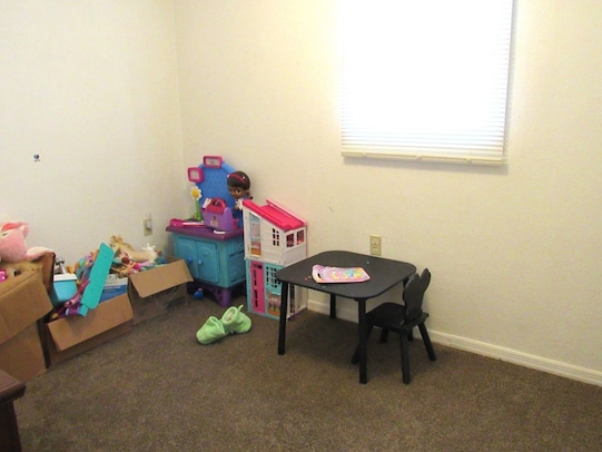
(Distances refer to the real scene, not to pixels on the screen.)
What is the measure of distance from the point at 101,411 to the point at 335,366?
1.04m

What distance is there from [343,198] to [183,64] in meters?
1.48

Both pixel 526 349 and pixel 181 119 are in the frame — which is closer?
pixel 526 349

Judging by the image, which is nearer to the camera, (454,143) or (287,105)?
(454,143)

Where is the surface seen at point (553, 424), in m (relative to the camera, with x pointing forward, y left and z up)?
(1.85, -0.99, -0.77)

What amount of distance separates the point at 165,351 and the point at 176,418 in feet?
1.86

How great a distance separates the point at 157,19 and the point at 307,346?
2247 millimetres

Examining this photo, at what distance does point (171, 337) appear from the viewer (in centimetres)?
260

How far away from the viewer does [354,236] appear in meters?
2.67

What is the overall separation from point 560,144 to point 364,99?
945 millimetres

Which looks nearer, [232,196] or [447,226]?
[447,226]

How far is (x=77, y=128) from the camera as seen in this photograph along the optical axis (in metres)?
2.65

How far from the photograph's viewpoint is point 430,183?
2.34m

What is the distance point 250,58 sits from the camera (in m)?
2.84

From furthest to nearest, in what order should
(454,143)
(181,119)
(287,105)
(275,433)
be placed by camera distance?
(181,119)
(287,105)
(454,143)
(275,433)

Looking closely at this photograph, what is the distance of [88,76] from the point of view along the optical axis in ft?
8.76

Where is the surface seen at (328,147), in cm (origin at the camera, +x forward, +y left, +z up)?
(264, -16, 44)

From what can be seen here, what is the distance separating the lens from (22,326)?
6.92ft

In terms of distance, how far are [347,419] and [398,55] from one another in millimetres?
1673

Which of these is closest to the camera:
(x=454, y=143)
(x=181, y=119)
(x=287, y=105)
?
(x=454, y=143)

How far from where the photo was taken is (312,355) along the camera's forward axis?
7.83 feet

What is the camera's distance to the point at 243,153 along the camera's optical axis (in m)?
3.02

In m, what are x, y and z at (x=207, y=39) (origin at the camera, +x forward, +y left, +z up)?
(3.00, 0.60, 1.19)
